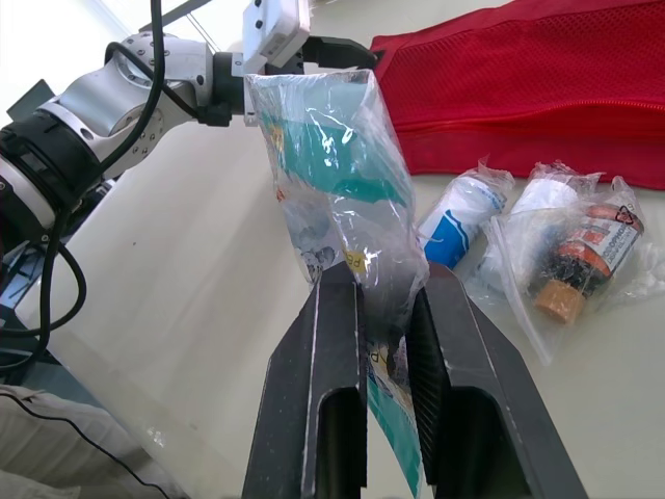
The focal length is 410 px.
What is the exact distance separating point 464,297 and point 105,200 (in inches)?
29.91

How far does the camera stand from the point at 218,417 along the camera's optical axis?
299mm

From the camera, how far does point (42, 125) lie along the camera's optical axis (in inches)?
10.73

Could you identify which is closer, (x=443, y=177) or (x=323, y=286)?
(x=323, y=286)

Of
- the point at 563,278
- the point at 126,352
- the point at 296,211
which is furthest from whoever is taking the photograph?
the point at 126,352

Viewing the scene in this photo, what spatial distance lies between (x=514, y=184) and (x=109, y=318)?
438 mm

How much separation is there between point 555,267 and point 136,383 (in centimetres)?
35.9

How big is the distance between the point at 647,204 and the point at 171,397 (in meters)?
0.362

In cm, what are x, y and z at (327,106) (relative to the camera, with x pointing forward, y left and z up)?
(7.9, 0.1, 2.8)

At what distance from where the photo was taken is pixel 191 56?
12.03 inches

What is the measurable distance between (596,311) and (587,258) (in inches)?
1.11

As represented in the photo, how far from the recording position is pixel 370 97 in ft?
0.249

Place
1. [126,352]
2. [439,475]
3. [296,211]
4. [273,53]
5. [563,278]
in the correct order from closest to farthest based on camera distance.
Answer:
[439,475] → [296,211] → [563,278] → [273,53] → [126,352]

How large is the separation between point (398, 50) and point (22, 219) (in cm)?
36.8

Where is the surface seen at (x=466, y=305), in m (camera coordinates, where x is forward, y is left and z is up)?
(0.069, -0.022, -0.010)

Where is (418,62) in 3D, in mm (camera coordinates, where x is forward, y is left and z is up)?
(390, -81, 179)

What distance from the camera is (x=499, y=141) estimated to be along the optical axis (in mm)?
286

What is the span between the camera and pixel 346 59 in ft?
1.186

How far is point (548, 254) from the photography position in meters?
0.213

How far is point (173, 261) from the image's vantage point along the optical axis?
0.454 metres

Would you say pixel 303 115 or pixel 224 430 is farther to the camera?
pixel 224 430

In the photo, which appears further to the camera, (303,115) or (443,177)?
(443,177)

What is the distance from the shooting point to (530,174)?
0.853 ft
